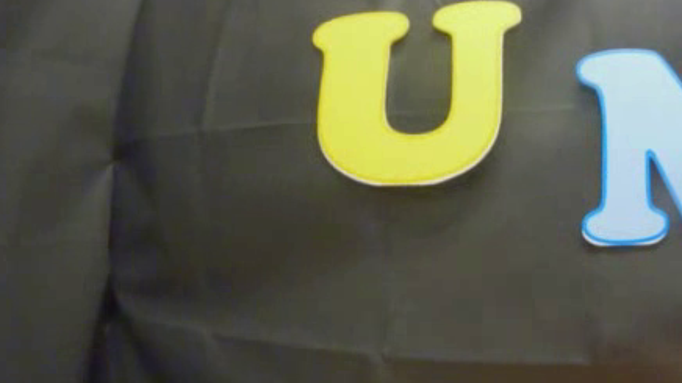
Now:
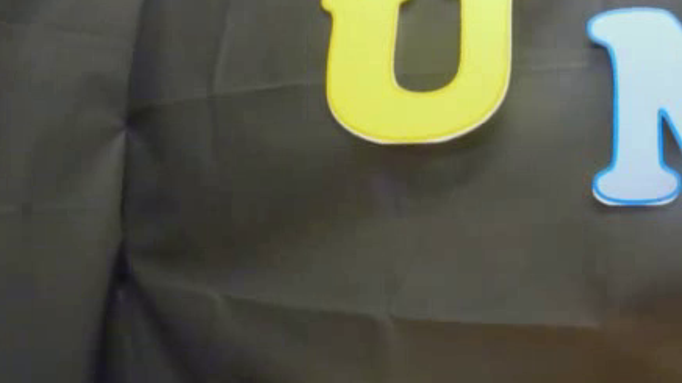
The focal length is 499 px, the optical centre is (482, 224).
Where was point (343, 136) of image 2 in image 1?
[335, 177]
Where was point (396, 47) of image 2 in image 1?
[387, 88]
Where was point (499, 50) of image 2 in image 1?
[490, 93]
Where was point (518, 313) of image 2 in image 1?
[511, 350]
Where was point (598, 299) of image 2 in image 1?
[589, 336]
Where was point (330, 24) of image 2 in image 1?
[322, 62]
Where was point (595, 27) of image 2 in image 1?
[584, 69]
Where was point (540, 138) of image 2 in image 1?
[530, 179]
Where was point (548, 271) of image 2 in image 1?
[539, 309]
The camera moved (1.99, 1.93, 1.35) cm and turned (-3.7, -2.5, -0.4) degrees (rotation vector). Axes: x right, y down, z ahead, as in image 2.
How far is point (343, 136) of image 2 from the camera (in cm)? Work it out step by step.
In image 1: (335, 177)
Lens distortion: too large to triangulate
Depth ≈ 76.5 cm
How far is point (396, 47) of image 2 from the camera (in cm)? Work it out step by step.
In image 1: (387, 88)
Lens distortion: too large to triangulate
Depth ≈ 77.4 cm
